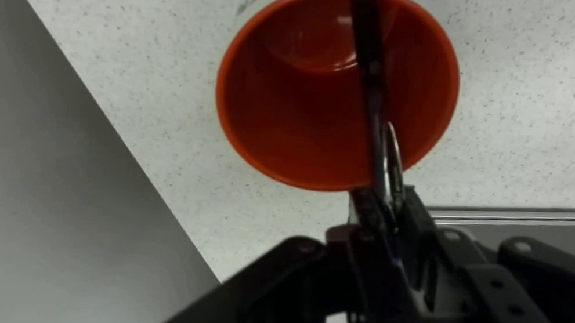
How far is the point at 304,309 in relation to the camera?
120 millimetres

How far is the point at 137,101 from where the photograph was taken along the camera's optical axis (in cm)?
26.6

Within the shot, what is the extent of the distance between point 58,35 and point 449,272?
0.234m

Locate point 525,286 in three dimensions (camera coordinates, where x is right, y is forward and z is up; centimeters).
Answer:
(6.3, 11.1, -3.3)

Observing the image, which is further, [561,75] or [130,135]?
[130,135]

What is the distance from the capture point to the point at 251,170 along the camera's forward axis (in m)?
0.300

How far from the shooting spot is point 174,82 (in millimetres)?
255

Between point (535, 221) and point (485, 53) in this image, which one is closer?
point (485, 53)

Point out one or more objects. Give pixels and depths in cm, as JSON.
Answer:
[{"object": "pen", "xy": [368, 41], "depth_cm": 16.3}]

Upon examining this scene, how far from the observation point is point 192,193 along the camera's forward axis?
0.318m

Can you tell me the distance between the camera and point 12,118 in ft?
1.012

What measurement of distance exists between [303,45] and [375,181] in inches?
3.84

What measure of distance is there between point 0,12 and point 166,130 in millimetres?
135

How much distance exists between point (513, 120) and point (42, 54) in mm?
330

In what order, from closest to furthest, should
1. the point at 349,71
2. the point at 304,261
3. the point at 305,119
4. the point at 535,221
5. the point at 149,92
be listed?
the point at 304,261, the point at 305,119, the point at 349,71, the point at 149,92, the point at 535,221

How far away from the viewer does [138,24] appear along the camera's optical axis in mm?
233

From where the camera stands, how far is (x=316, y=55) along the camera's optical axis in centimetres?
22.8

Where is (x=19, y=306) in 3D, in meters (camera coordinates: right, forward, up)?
(-0.207, 0.338, -0.113)
